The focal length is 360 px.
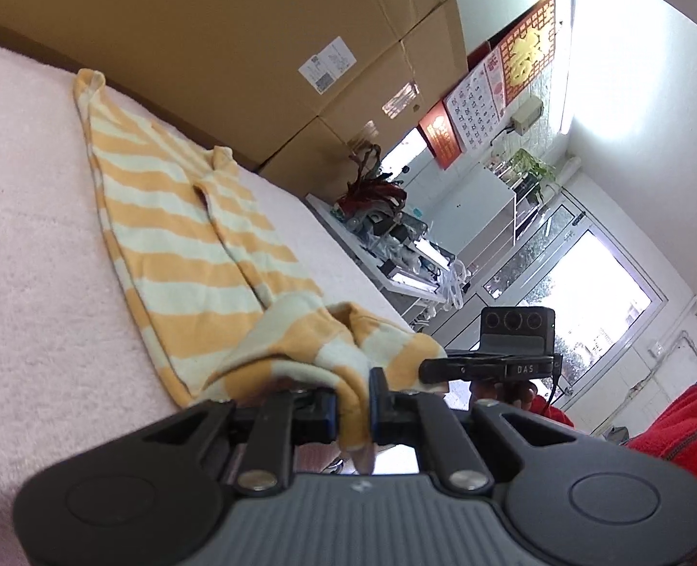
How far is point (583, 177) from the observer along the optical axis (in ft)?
6.539

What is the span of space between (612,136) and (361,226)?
161.8 centimetres

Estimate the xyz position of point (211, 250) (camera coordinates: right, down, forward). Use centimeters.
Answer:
(-10.8, -2.6, 26.8)

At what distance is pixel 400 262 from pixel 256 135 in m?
0.437

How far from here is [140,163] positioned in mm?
263

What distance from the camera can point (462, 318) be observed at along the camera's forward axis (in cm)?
229.4

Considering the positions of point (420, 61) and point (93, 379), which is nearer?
point (93, 379)

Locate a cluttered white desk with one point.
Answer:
[392, 256]

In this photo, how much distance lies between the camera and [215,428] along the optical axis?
0.077m

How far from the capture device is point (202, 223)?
288mm

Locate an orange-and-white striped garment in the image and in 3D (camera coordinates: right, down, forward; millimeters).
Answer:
(184, 236), at (-122, -34, 248)

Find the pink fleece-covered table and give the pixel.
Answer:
(30,265)

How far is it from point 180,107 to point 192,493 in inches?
20.97

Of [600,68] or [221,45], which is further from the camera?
[600,68]

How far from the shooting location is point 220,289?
9.31 inches

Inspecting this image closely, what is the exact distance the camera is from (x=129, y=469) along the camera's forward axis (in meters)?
0.055

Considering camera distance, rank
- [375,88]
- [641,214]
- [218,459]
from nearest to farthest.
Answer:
[218,459] → [375,88] → [641,214]

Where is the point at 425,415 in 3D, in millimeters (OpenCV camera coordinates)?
(19, 34, 86)

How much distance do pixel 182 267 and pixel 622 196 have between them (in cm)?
246.1

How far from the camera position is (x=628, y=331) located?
5.885 feet
